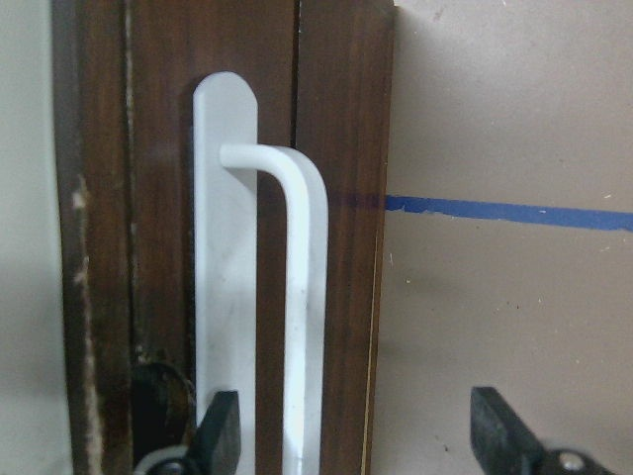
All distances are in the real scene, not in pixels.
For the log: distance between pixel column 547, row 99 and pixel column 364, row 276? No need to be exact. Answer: about 14 centimeters
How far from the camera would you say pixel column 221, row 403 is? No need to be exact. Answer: about 14 centimeters
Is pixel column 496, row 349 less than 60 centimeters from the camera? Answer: yes
